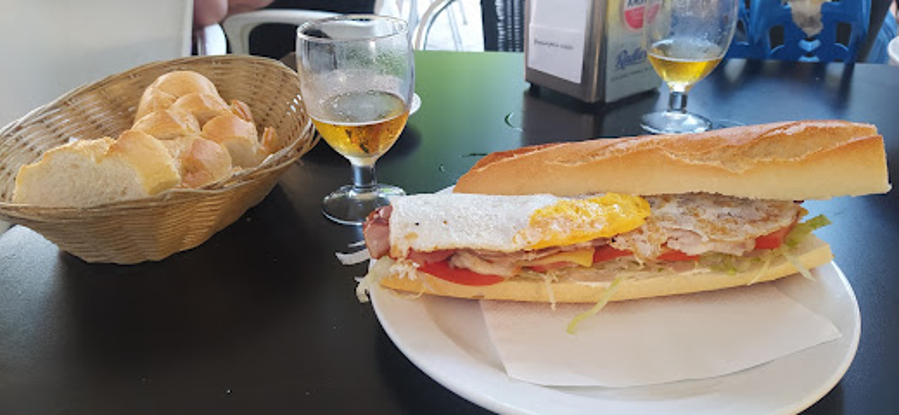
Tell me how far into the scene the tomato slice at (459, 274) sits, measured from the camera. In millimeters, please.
roughly 505 mm
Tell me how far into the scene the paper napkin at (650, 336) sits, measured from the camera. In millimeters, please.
roughly 485 mm
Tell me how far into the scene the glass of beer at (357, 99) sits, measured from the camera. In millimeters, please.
roughly 581 mm
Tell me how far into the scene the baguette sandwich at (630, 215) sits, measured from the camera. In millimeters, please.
roughly 511 mm
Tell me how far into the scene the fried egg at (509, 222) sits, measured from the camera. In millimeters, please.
roughly 502 mm
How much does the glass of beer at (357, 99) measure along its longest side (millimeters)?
roughly 119 mm
